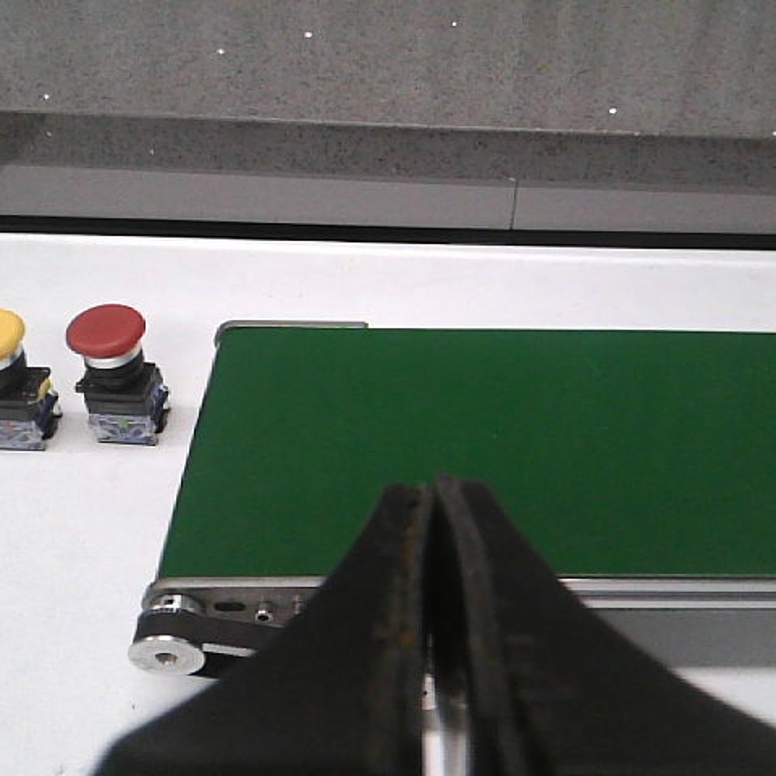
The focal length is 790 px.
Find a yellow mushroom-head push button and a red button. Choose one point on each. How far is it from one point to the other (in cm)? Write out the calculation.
Yellow mushroom-head push button: pixel (12, 396), depth ≈ 41.6 cm
Red button: pixel (109, 330), depth ≈ 40.4 cm
Gap in the image plane ≈ 6.5 cm
Depth gap = 41.6 - 40.4 = 1.2 cm
Straight-line distance = sqrt(gap in the image plane^2 + depth gap^2) = sqrt(6.5^2 + 1.2^2) = 6.6 cm
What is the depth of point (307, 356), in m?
0.404
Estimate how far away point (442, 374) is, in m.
0.399
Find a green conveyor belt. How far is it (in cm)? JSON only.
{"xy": [702, 453], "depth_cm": 36.6}
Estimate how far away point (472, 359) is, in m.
0.408
